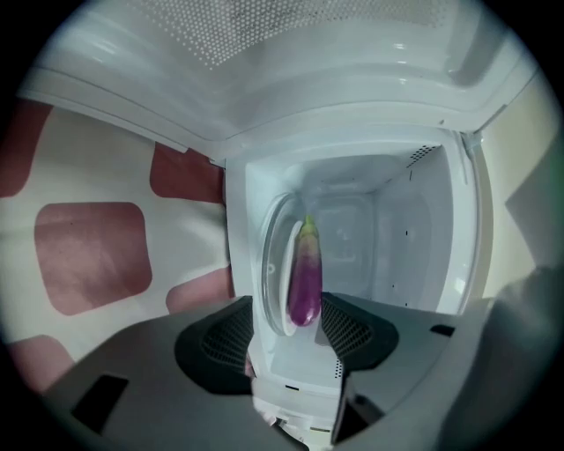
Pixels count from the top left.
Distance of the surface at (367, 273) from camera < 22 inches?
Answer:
yes
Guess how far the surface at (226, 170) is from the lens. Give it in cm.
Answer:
about 13 centimetres
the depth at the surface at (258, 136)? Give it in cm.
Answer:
about 9 centimetres
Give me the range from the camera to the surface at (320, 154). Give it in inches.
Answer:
about 4 inches
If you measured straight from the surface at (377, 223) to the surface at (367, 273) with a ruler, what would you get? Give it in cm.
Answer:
about 14 centimetres
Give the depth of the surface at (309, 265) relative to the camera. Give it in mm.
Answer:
about 187 millimetres
